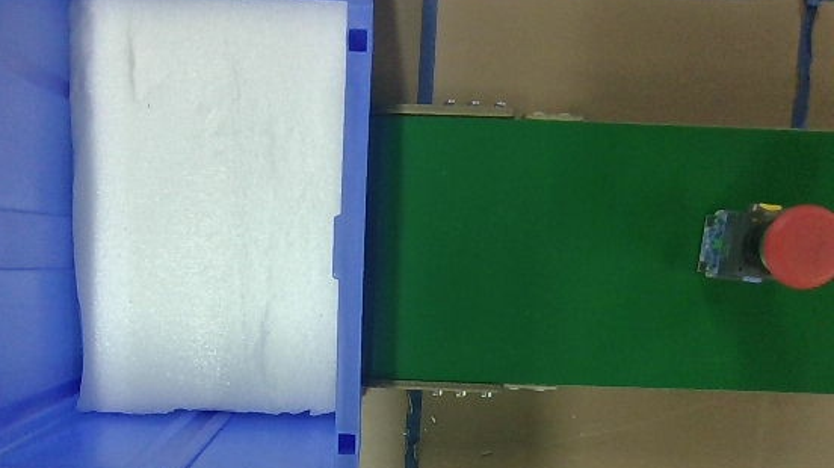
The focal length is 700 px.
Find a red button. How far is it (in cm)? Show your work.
Location: (798, 239)
Edge pixels: (797, 206), (797, 289)
Span in pixels = 289 - 206 = 83 px
Actual span ≈ 3.7 cm
Distance from the camera = focal length × actual span / span in pixels = 700 × 3.7 / 83 = 31.2 cm
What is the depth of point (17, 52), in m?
0.377
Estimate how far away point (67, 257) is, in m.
0.438
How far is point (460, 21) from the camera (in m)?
0.455
